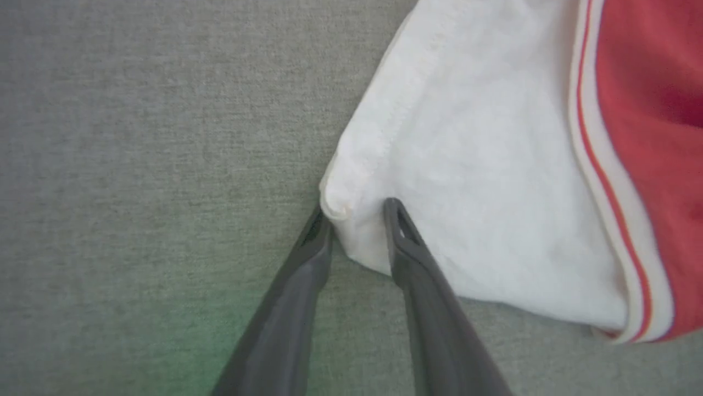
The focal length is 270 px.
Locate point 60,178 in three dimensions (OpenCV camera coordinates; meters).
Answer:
(-0.093, -0.003, 0.081)

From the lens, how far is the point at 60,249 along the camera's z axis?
0.255 feet

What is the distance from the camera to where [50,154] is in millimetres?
83

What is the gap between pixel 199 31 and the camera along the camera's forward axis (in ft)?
0.320

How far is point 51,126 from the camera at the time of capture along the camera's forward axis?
0.276 ft

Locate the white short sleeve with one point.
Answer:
(467, 165)

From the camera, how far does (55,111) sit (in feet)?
0.279

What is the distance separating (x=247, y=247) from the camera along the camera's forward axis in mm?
83

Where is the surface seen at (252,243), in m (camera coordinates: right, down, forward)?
(-0.031, 0.017, 0.084)

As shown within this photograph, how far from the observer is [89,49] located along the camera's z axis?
91 mm

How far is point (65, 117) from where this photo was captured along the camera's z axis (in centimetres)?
8.5
